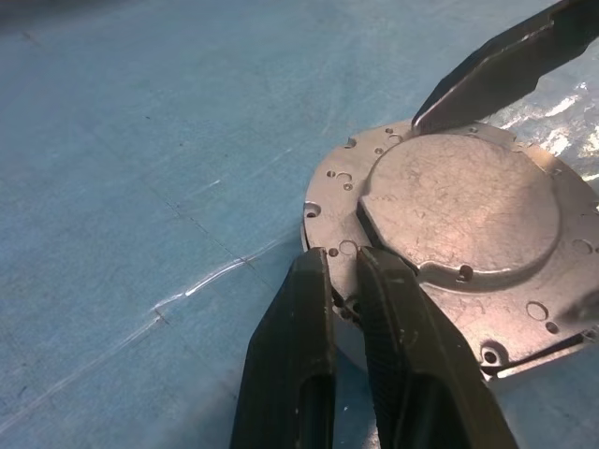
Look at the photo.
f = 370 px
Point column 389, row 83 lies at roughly 22 centimetres from the camera.
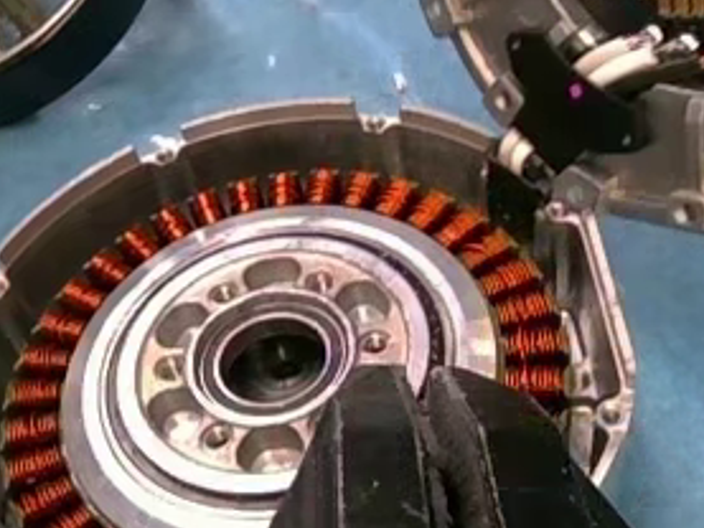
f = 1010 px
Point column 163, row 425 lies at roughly 13 centimetres from the camera.
